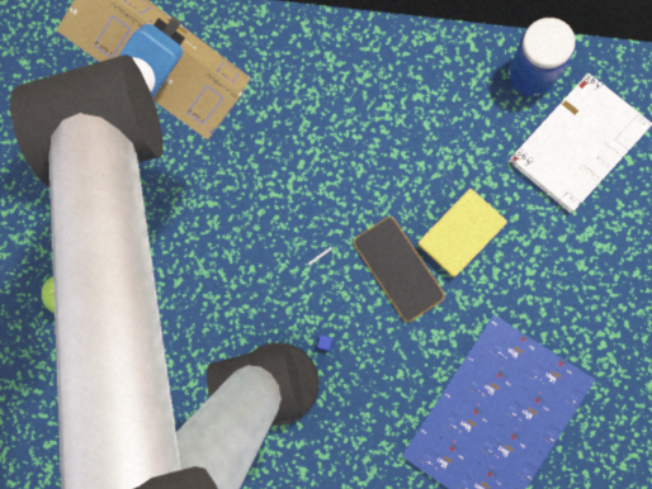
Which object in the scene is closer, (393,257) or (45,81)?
(45,81)

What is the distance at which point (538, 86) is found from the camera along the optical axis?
1.119 m

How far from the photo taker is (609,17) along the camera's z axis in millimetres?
1554

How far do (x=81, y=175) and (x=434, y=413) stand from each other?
69.5 centimetres

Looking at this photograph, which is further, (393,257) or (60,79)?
(393,257)

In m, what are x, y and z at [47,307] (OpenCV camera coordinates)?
(-0.414, 0.094, 1.139)

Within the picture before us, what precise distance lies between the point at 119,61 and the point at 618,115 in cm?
77.9

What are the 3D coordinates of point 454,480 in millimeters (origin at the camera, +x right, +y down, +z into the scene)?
(182, 335, 1088)

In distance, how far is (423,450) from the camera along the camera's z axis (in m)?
1.098

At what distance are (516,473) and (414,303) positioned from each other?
0.278m

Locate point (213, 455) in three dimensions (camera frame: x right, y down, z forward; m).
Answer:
(-0.081, 0.153, 0.556)

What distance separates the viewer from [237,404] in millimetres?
710

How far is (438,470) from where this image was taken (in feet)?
3.583

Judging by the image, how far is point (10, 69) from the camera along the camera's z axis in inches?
48.98

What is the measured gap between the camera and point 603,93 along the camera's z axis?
1.135 m

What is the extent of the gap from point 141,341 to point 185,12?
865mm

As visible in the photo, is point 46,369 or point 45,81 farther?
point 46,369

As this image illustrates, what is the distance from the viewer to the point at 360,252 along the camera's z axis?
1146mm

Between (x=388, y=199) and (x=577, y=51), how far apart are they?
36.4 cm

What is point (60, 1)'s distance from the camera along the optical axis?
125.3cm

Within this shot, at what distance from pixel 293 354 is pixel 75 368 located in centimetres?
64.8
